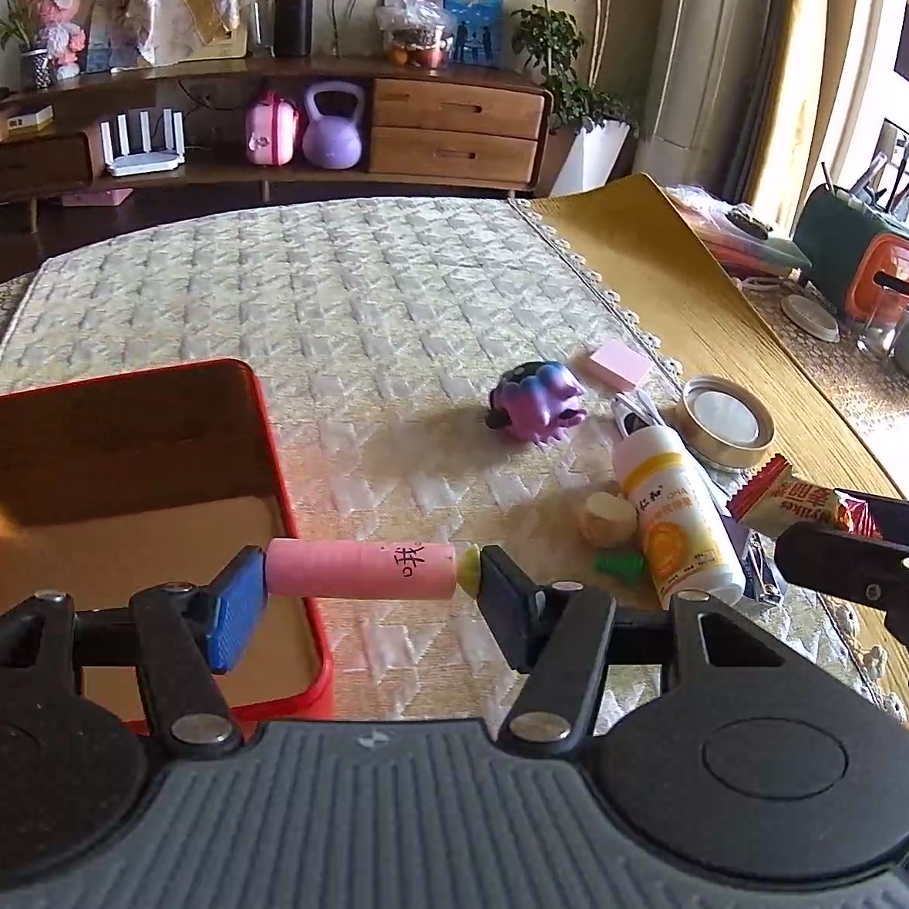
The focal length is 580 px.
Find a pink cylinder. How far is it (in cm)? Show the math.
Location: (337, 569)
Edges: (359, 598), (361, 541)
Size in pixels = sqrt((361 - 359)^2 + (598 - 541)^2) = 57 px
Physical size: about 1.5 cm
Distance = focal length * physical size / size in pixels = 580 * 1.5 / 57 = 15.3 cm
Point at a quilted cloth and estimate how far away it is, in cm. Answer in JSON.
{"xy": [379, 318], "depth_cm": 43.9}
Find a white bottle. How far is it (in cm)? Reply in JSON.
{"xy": [684, 538], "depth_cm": 24.7}
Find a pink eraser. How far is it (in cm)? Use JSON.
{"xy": [615, 364], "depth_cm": 39.8}
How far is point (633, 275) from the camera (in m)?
0.537
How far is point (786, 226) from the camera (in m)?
1.375
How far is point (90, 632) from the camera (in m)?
0.086
